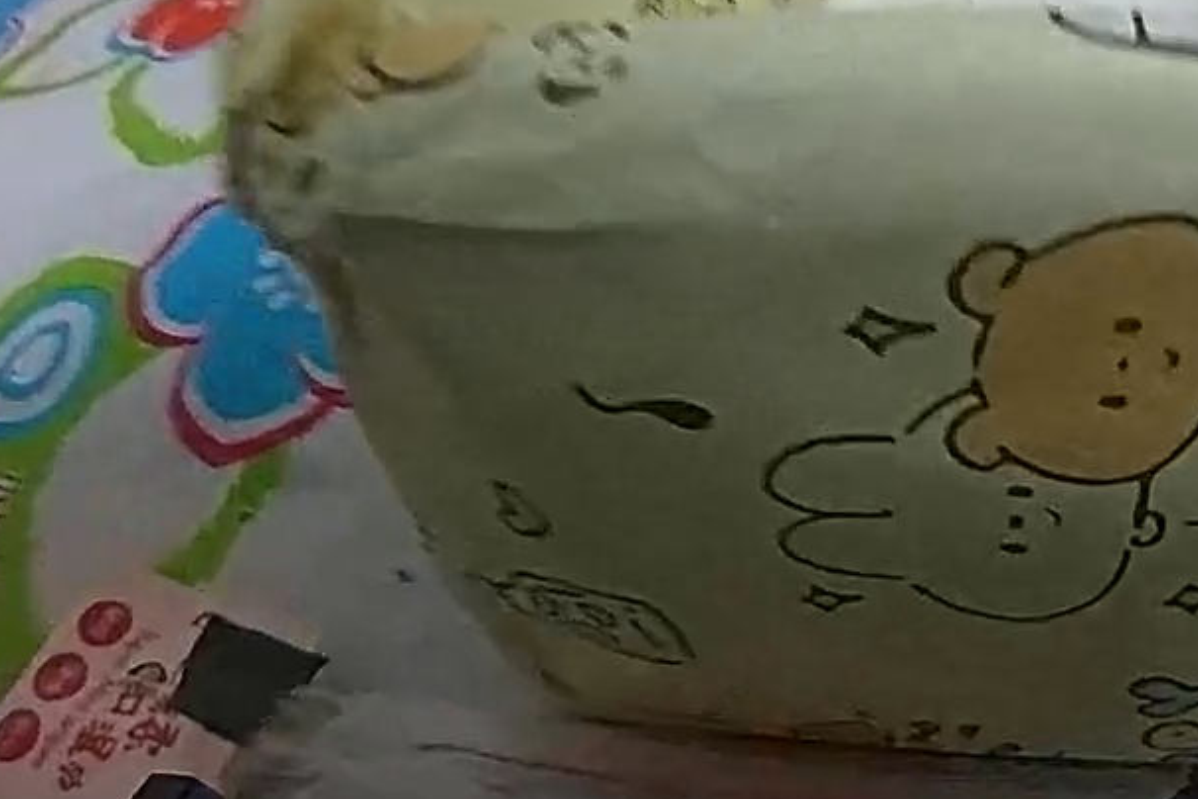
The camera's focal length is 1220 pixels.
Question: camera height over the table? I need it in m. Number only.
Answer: 0.14

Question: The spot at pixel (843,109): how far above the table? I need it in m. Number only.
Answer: 0.10

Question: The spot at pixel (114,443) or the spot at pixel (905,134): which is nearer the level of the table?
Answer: spot at pixel (114,443)

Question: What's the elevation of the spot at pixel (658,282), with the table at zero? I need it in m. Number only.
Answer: 0.09

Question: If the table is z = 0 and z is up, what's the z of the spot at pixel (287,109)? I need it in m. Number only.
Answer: 0.10

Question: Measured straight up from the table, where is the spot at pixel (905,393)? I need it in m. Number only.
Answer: 0.08

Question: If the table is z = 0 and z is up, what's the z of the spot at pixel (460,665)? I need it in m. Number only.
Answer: 0.00

